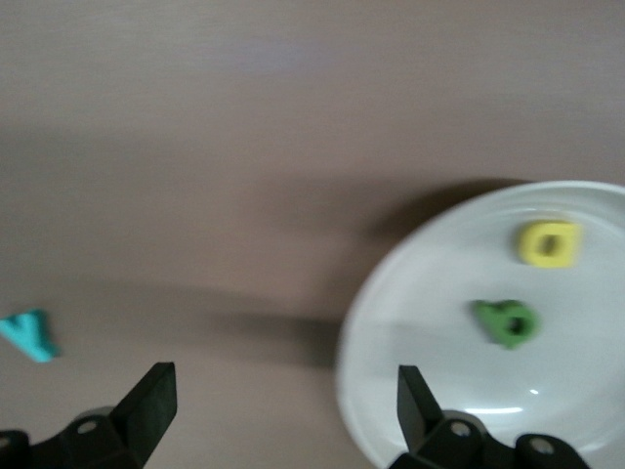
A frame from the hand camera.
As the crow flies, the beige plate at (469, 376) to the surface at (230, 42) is 8.7 inches.
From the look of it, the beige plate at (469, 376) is 8.7 inches from the camera.
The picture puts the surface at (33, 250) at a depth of 8.3 inches.
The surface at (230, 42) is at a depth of 7.0 inches.
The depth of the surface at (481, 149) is 7.4 inches.
